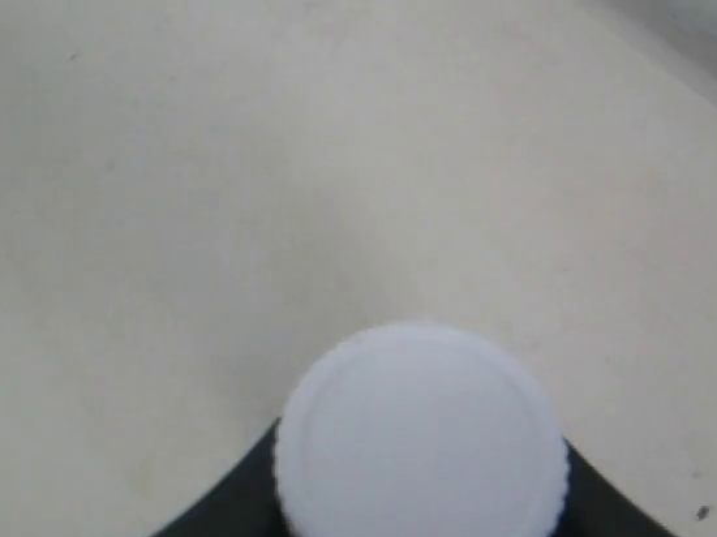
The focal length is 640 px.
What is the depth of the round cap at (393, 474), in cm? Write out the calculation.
True span ~ 3.3 cm
Edge pixels: (274, 474), (567, 474)
Span in the image = 567 - 274 = 293 px
Depth = focal length * true span / span in the image = 640 * 3.3 / 293 = 7.2 cm
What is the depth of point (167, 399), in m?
0.163
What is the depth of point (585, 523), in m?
0.074
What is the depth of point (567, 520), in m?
0.080
